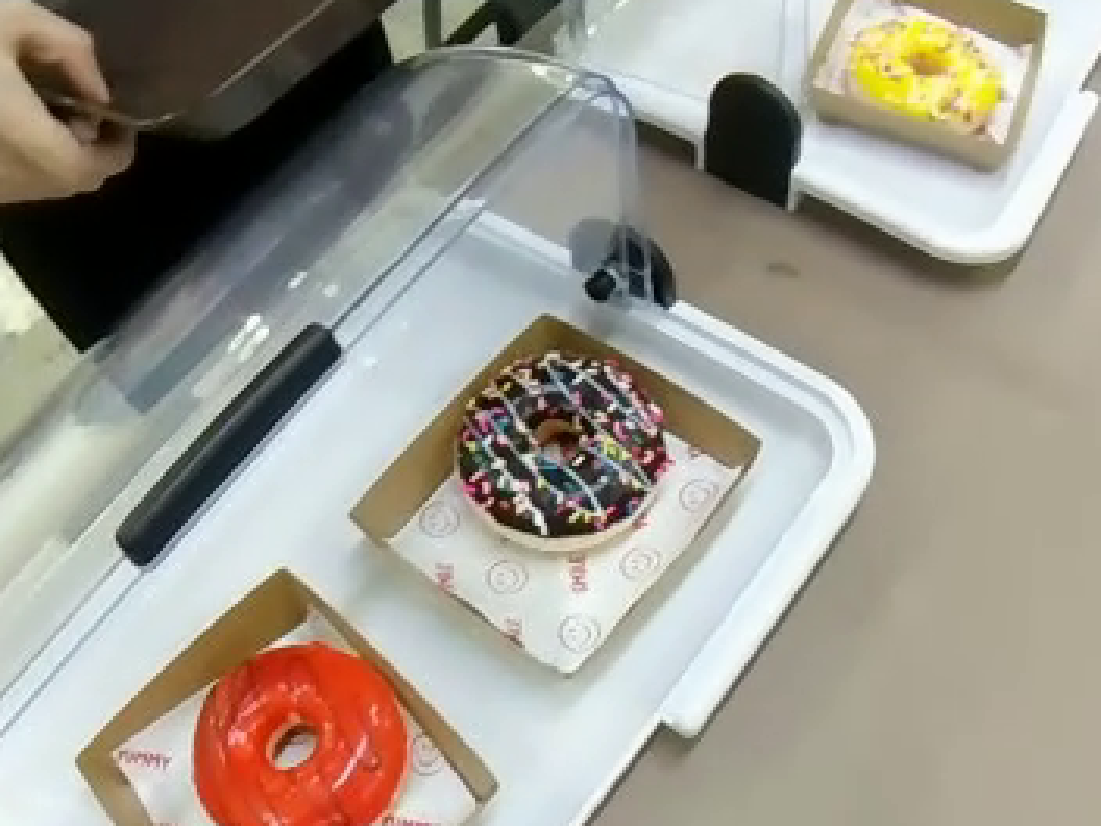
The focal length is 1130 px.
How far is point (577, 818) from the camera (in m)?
0.446
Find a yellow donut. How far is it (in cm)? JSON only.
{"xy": [914, 64], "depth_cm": 57.6}
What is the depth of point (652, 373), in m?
0.512
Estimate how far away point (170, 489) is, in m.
0.333
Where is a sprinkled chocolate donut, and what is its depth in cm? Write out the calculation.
Position in the image: (561, 439)
Endpoints: (492, 519), (631, 380)
Span in the image = √((631 − 492)² + (519 − 380)²) = 197 px
Real span ≈ 9.1 cm
Depth = focal length × real span ÷ span in the image = 1130 × 9.1 ÷ 197 = 52.2 cm
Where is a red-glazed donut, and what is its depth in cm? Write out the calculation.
Position in the image: (295, 696)
Endpoints: (195, 749), (405, 749)
Span in the image = 405 − 195 = 210 px
Real span ≈ 8.9 cm
Depth = focal length × real span ÷ span in the image = 1130 × 8.9 ÷ 210 = 47.9 cm
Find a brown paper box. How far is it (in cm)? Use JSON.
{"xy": [283, 602], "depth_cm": 50.0}
